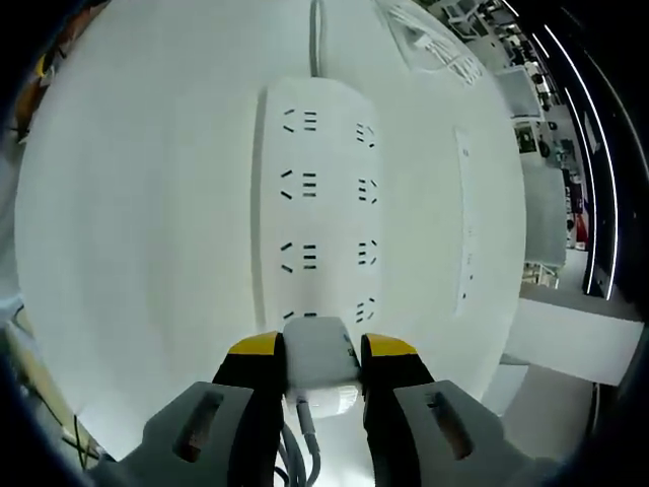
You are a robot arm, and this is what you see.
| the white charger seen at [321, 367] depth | 8.3 cm |
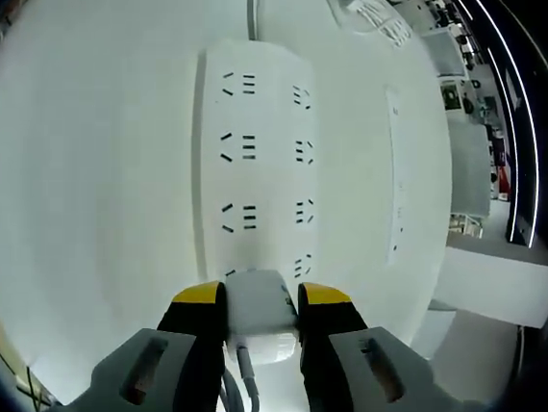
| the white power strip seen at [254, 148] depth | 12.5 cm |
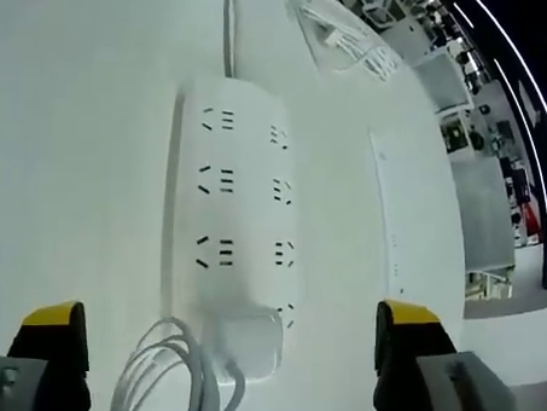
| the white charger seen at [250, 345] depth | 9.3 cm |
